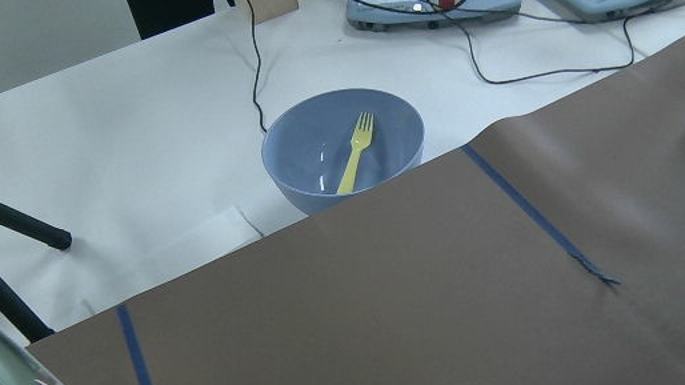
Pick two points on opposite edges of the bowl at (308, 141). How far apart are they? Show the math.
Physical size: about 19.3 cm
Edges: (270, 174), (414, 109)
Apparent size = sqrt((414 - 270)^2 + (174 - 109)^2) = 158 px
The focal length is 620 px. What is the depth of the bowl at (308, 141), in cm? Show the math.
Distance = focal length * physical size / apparent size = 620 * 19.3 / 158 = 75.7 cm
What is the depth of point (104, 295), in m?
0.75
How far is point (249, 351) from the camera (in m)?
0.56
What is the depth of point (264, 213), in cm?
80.9
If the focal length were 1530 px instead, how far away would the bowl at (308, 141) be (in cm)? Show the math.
Distance = focal length * physical size / apparent size = 1530 * 19.3 / 158 = 186.9 cm
